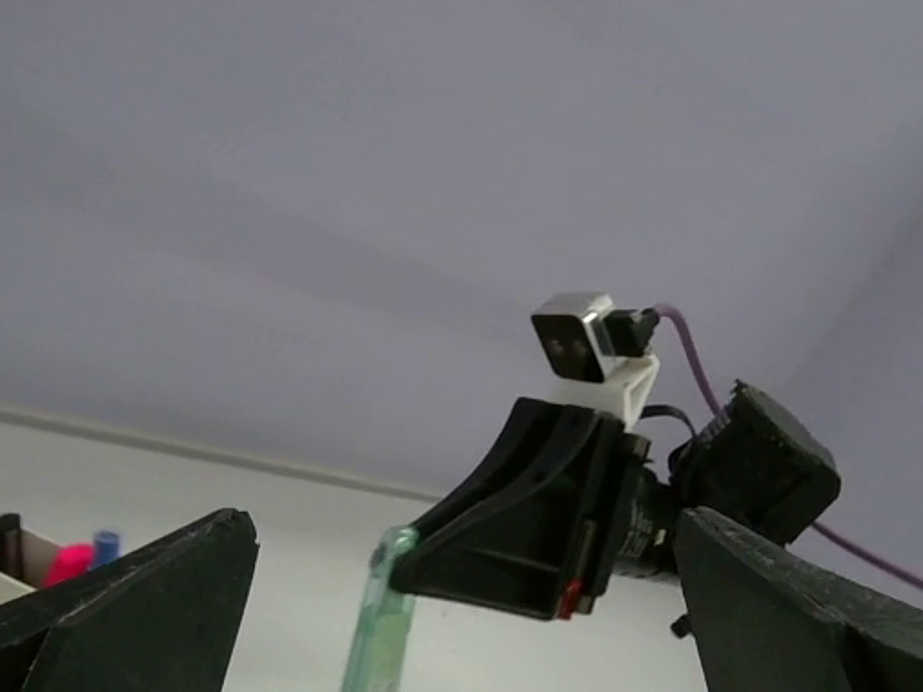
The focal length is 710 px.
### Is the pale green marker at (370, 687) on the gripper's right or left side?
Easy: left.

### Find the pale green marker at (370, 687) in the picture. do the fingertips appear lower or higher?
In the picture, the fingertips appear higher than the pale green marker at (370, 687).

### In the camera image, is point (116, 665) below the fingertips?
Yes.

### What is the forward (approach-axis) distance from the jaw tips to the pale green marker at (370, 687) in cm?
Looks like 2.3cm.

